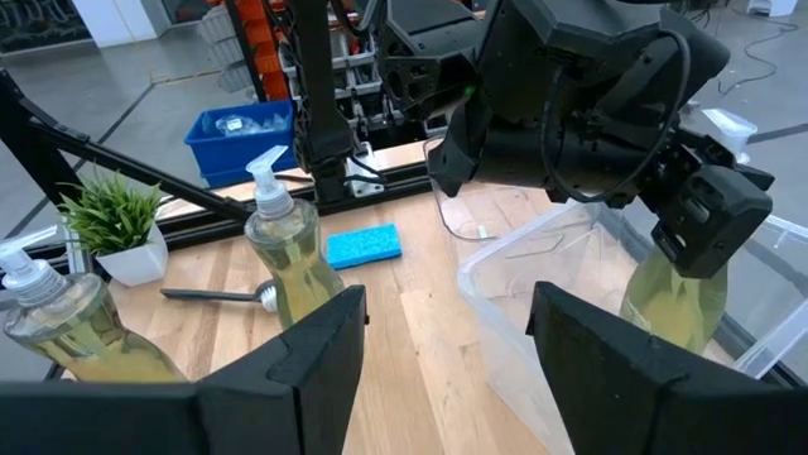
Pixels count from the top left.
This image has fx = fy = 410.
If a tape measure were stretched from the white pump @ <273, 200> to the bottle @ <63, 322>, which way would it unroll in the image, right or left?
Left.
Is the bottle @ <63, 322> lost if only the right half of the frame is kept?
Yes.
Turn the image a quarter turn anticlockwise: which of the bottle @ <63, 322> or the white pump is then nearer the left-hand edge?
The white pump.
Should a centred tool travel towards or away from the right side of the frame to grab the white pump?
Away from.
